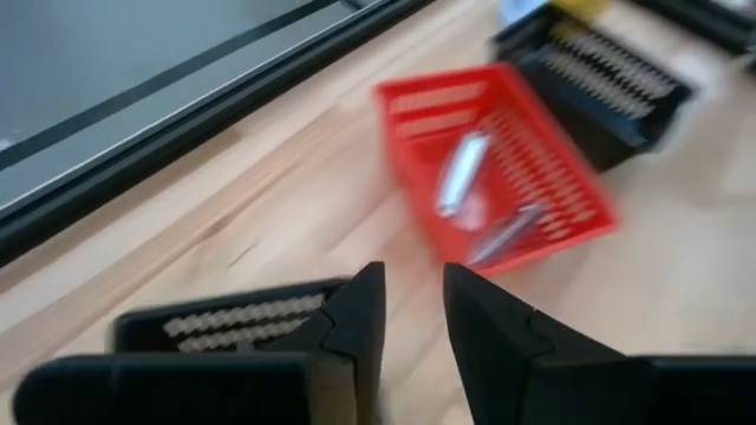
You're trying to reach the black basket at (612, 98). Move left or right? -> right
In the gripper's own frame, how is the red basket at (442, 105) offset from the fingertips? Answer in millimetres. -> right: 37, up: 35, forward: 215
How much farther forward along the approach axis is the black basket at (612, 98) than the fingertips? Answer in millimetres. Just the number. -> 286
